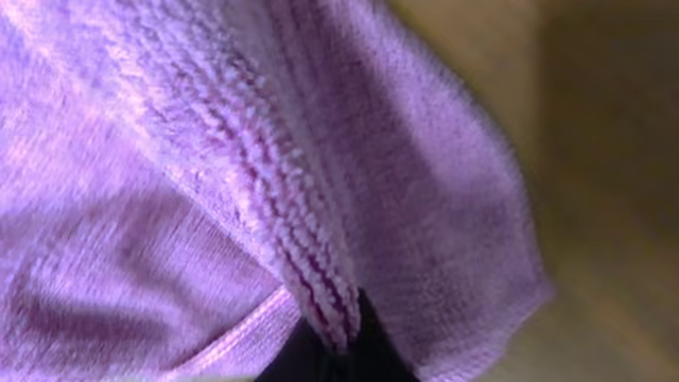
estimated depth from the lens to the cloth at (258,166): 10 centimetres
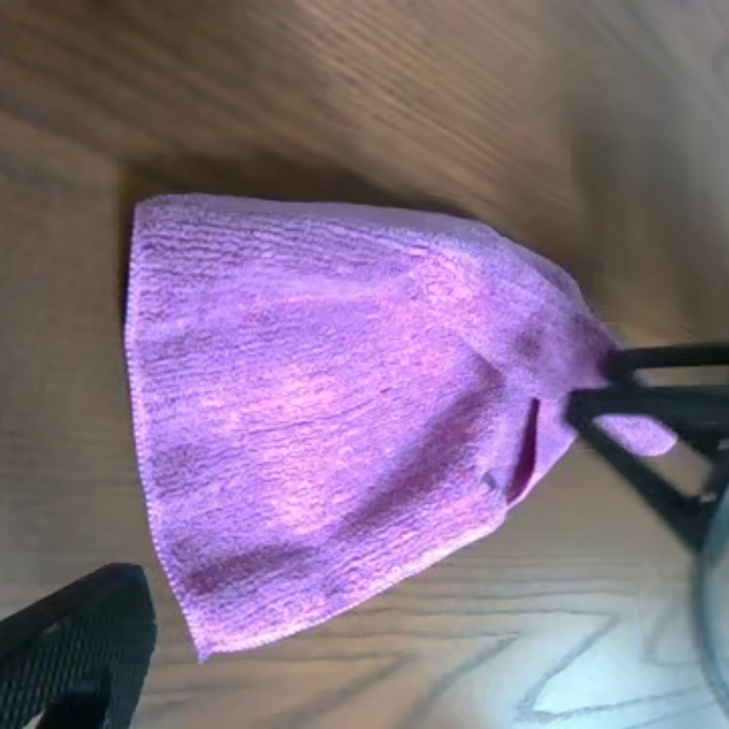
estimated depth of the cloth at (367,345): 29 centimetres
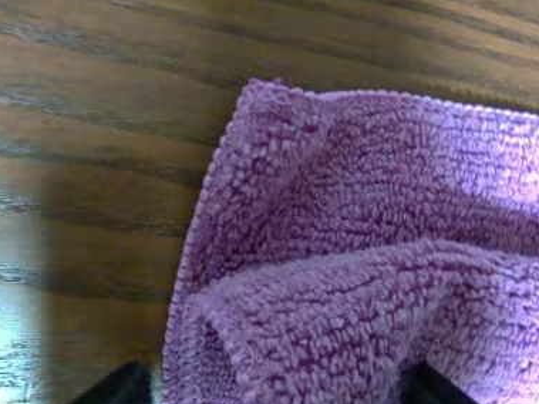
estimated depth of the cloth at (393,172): 10 centimetres
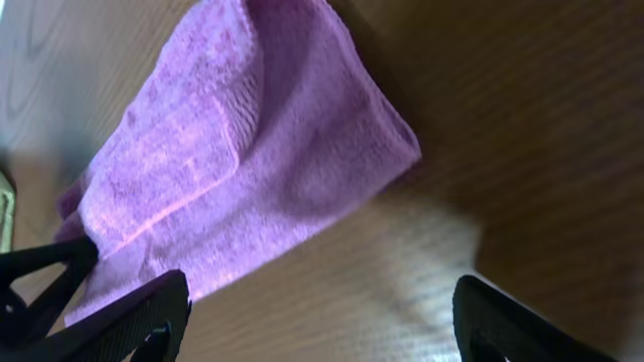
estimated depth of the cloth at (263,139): 14 centimetres
